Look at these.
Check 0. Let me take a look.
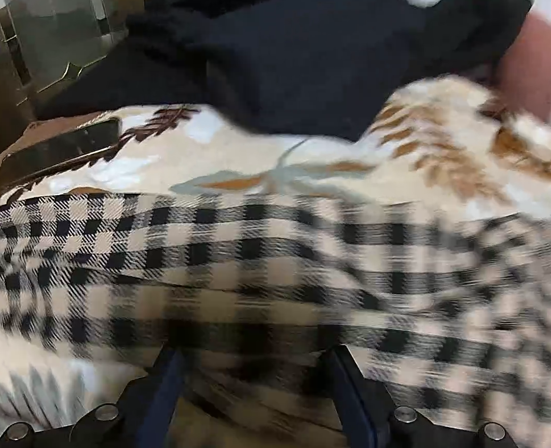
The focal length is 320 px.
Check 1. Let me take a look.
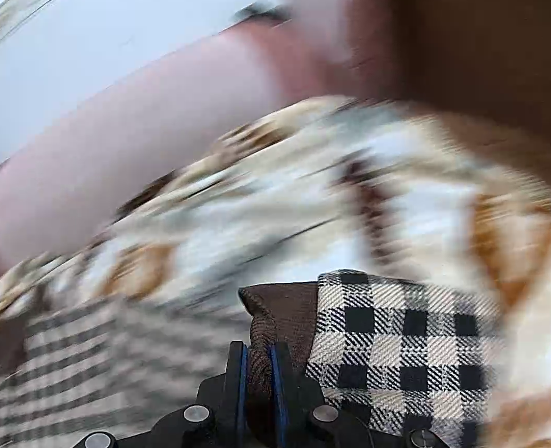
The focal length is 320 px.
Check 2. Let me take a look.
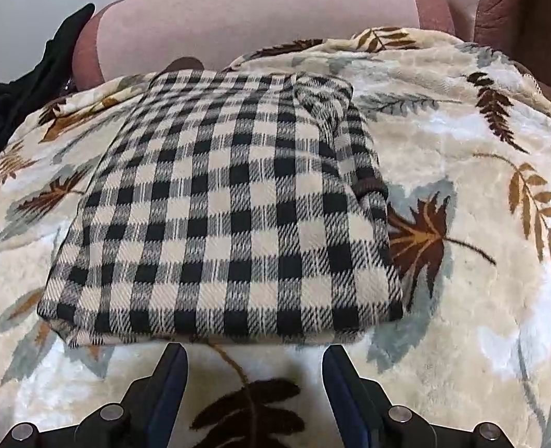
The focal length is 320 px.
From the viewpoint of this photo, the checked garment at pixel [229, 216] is 178 millimeters away.
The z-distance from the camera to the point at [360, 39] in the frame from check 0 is 267 millimeters.
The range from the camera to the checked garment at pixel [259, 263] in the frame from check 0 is 150 millimeters.
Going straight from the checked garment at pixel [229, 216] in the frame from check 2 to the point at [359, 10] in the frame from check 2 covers 536 millimeters.
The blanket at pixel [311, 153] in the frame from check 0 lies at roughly 248 millimeters from the camera.
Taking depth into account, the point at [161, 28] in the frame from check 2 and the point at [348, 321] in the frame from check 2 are 616 millimeters apart.
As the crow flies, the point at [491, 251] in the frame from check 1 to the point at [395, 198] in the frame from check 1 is 111 millimeters.
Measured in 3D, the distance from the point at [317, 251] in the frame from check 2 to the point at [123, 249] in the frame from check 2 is 114 millimeters.
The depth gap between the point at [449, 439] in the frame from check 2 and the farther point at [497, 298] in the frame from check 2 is 93 millimeters.
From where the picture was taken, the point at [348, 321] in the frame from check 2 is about 135 millimeters away.
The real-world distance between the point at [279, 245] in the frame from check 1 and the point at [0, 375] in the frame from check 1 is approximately 421 millimeters.
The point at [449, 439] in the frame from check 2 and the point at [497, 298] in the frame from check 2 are 128 millimeters apart.
